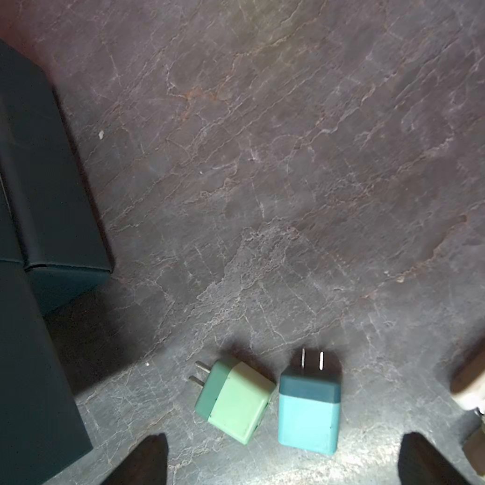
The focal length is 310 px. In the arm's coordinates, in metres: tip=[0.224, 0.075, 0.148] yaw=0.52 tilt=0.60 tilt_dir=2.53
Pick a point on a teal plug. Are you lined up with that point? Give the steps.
Teal plug: pixel (307, 394)
Spot straight below the gripper: (333, 364)
Error right in the image ≈ -0.014 m
Error up in the image ≈ -0.013 m
Image right, in the arm's axes = (cos(yaw), sin(yaw)) = (cos(0.52), sin(0.52)) = (0.868, 0.497)
Image up, in the arm's axes = (-sin(yaw), cos(yaw)) = (-0.497, 0.868)
Move = error right × image right + error up × image up = -0.014 × (0.868, 0.497) + (-0.013) × (-0.497, 0.868) = (-0.006, -0.018) m
Goal = tip + move = (0.224, 0.075) + (-0.006, -0.018) = (0.218, 0.057) m
Distance to move = √((-0.006)² + (-0.018)²) = 0.019 m
Lined up (within 0.02 m)? 0.019 < 0.02, so yes
